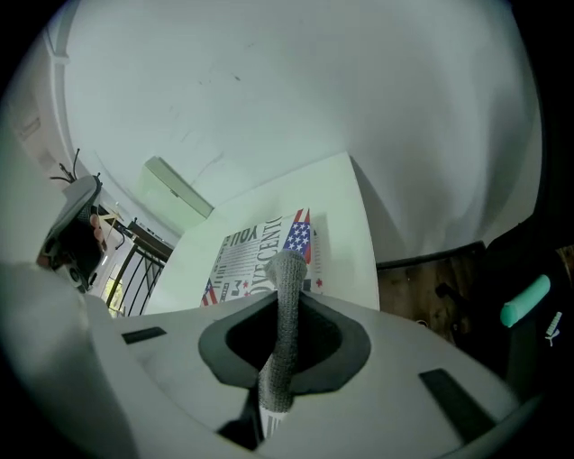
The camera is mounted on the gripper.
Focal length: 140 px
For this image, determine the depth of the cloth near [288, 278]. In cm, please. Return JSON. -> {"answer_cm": 9.6}
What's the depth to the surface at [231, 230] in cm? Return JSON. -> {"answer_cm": 33.2}
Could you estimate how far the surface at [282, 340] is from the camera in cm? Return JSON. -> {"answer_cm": 7.9}
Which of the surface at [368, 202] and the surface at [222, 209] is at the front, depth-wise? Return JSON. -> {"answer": "surface at [368, 202]"}
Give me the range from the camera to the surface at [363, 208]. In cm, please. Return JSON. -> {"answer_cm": 16.3}
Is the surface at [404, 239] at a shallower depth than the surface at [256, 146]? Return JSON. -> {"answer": false}
